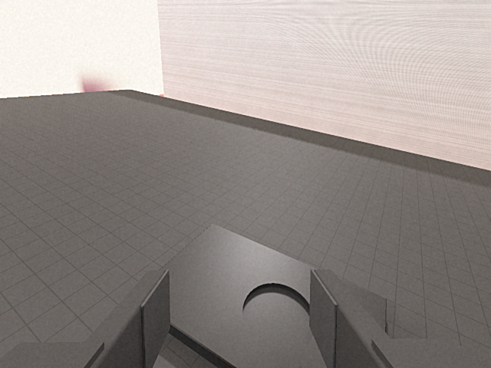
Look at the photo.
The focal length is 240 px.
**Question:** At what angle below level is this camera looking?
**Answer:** 28°

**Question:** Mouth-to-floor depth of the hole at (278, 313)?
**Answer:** 0.3 cm

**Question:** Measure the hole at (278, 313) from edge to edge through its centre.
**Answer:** 3.5 cm

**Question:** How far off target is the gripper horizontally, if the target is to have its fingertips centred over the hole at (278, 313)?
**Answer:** 2.5 cm

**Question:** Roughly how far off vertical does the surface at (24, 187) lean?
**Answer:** 90°

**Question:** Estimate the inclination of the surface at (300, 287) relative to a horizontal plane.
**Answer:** 1°

